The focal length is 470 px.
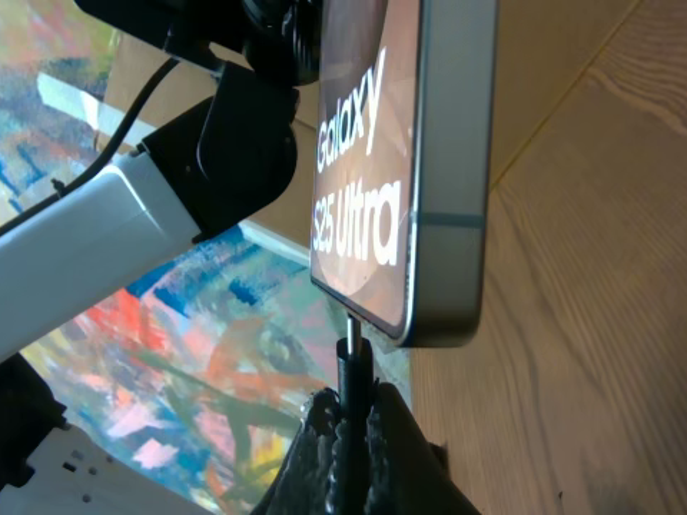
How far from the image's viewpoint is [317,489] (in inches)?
2.43

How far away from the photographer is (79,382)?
110.8 centimetres

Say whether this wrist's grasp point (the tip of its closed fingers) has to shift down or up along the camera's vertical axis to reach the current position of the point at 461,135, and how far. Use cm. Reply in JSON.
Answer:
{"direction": "up", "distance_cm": 4.8}

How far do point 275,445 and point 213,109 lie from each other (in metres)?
1.09

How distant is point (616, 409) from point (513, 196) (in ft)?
1.22

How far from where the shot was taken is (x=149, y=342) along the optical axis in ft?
3.35

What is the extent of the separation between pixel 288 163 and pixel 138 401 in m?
1.09

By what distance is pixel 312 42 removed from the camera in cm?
20.0

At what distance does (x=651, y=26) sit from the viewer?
0.54 metres

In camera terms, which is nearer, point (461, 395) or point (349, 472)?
point (349, 472)

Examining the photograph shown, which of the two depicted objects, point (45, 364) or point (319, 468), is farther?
point (45, 364)

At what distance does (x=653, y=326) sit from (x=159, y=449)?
1.20 meters

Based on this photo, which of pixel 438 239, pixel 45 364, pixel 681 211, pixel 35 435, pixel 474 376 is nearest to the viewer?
pixel 438 239

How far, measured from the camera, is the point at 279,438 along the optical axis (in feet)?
3.74

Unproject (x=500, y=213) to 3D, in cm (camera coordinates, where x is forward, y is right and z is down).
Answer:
(67.0, 22.6, -6.3)

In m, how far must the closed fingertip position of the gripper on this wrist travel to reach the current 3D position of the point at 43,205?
0.21

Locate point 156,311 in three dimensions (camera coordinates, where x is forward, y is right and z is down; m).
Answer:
(0.976, -0.393, 0.113)

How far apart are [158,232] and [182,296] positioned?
771 mm

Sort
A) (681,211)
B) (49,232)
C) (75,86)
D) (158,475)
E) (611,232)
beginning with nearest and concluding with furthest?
(49,232)
(681,211)
(611,232)
(75,86)
(158,475)

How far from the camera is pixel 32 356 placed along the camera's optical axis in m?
1.08

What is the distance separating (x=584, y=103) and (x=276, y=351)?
2.388ft

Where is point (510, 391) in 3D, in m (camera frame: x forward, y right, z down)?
(0.466, 0.167, 0.134)

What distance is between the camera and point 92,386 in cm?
111.0

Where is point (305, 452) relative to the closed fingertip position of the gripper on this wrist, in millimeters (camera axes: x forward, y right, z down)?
(-24, -6, -5)

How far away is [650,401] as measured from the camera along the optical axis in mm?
320

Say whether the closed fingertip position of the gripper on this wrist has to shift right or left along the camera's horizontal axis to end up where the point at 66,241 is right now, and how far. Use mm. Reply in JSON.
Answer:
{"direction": "left", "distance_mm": 133}

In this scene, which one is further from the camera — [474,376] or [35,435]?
[474,376]
